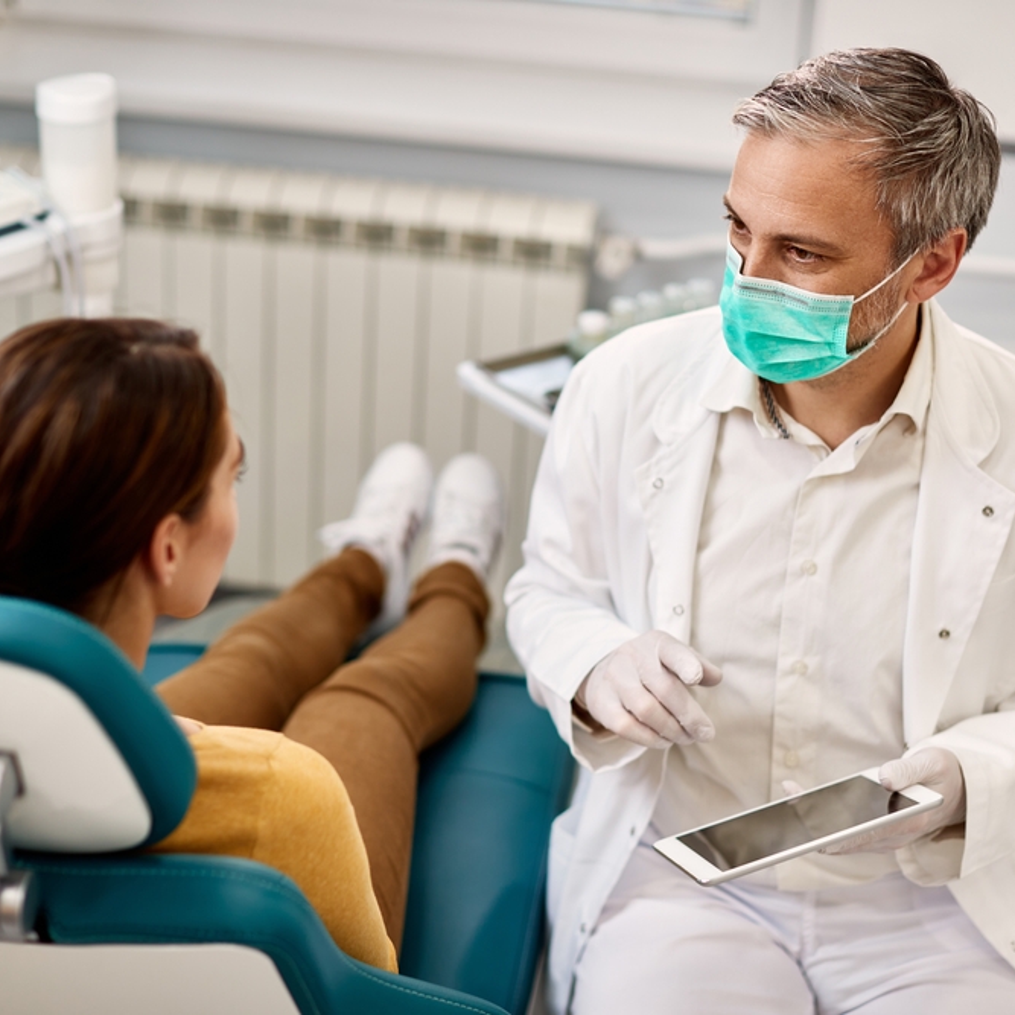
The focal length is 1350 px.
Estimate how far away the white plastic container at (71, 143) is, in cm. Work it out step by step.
Edges: (76, 74), (79, 214)
Actual size: about 17.9 cm
Apparent size = sqrt((79 - 76)^2 + (214 - 74)^2) = 140 px
Depth = focal length * actual size / apparent size = 1350 * 17.9 / 140 = 172.6 cm
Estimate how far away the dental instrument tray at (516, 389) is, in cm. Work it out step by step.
Edges: (457, 368), (572, 368)
Actual size: about 16.3 cm
Apparent size = 572 - 457 = 115 px
Depth = focal length * actual size / apparent size = 1350 * 16.3 / 115 = 191.3 cm
